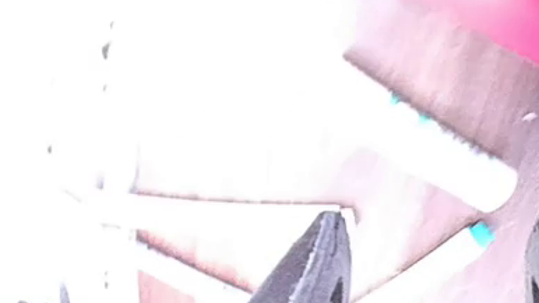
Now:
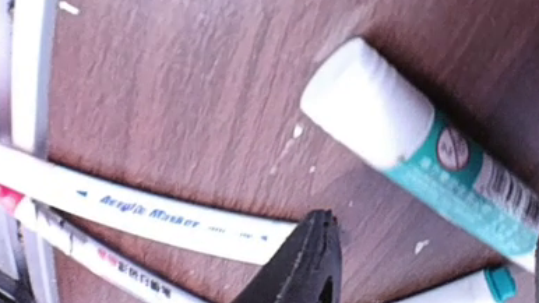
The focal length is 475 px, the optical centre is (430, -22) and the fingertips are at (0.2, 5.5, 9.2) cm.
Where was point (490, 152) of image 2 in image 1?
[441, 123]
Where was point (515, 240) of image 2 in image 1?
[483, 197]
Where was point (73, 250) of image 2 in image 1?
[156, 268]
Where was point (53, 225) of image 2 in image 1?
[141, 252]
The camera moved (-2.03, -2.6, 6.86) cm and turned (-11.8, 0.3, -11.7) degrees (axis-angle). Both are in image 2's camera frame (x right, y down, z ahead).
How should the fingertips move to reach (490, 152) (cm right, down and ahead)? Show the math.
In image 1: (441, 123)
Lens distortion: small
Corrected for the turn = (441, 123) rotated by (11.8, -0.3, 11.7) degrees = (419, 21)
Disparity in y = 21 - 152 = -131 px
Pixels from centre = 21 - (-22) = 43 px
Depth = (focal length * move down - pixels from centre * move ahead) / disparity = (475 * (-2.6) - 43 * 6.86) / (-131) = (-1235 - 294.98) / (-131) = -1529.98 / (-131) = 11.7 cm
Right of the camera ~ 1.6 cm
Down from the camera ~ 4.6 cm
From the fingertips = (right, down, depth) - fingertips = (1.6, 4.6, 11.7) - (0.2, 5.5, 9.2) = (1.4, -0.9, 2.5) cm
Would closing now pinch that exact spot? no
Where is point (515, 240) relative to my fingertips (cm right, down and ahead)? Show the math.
In image 1: (483, 197)
Lens distortion: too large to triangulate
Depth ~ 11.1 cm
Right of the camera ~ 2.3 cm
Down from the camera ~ 6.9 cm
From the fingertips = (right, down, depth) - fingertips = (2.3, 6.9, 11.1) - (0.2, 5.5, 9.2) = (2.1, 1.4, 1.9) cm
Would closing now pinch that exact spot? no
